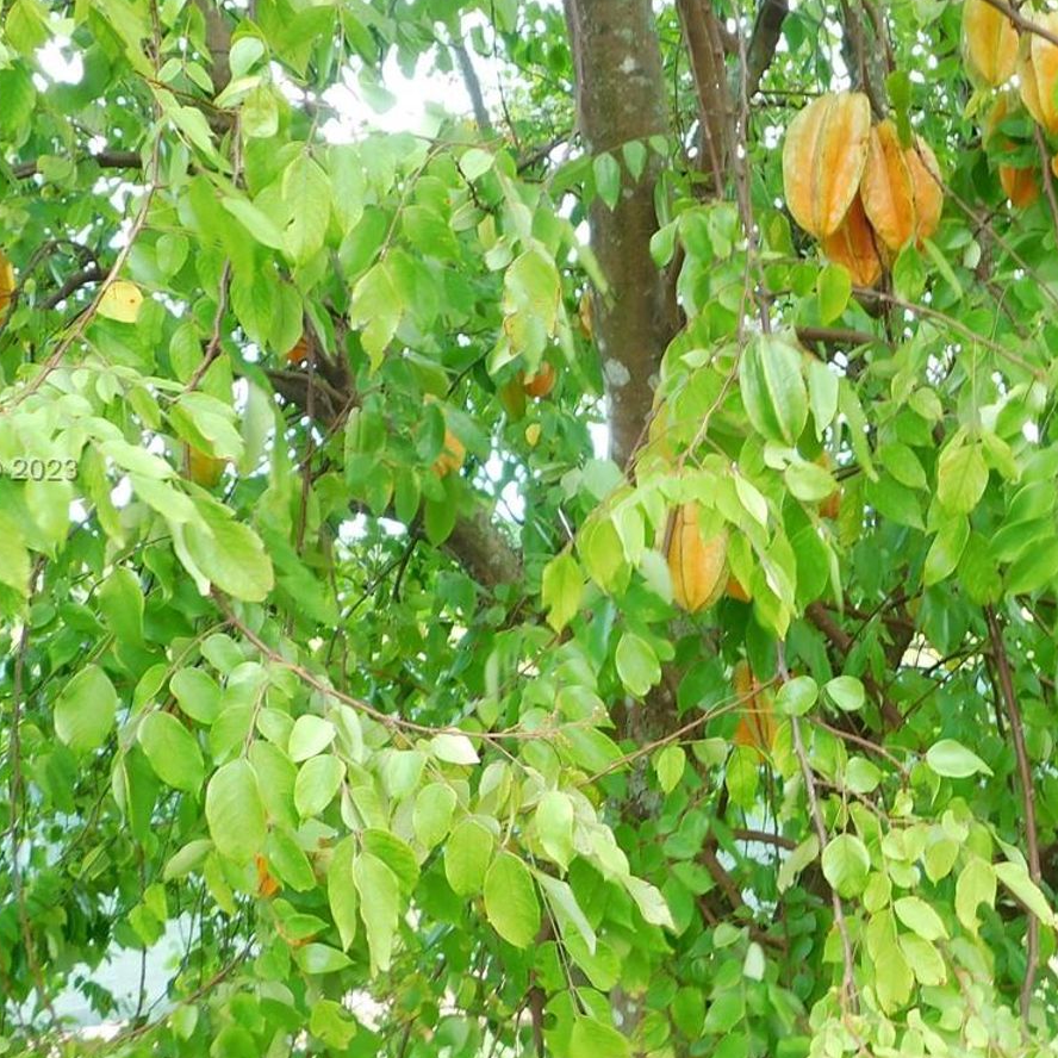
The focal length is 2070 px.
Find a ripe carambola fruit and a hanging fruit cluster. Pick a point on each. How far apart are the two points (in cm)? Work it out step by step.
Ripe carambola fruit: pixel (826, 160), depth: about 151.5 cm
Hanging fruit cluster: pixel (1037, 82), depth: about 151.9 cm
Offset across the image: about 16.5 cm
Depth offset = 151.9 - 151.5 = 0.4 cm
Total distance = sqrt(offset across the image^2 + depth offset^2) = sqrt(16.5^2 + 0.4^2) = 16.5 cm
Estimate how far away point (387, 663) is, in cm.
198.5
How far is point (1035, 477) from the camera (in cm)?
126.5
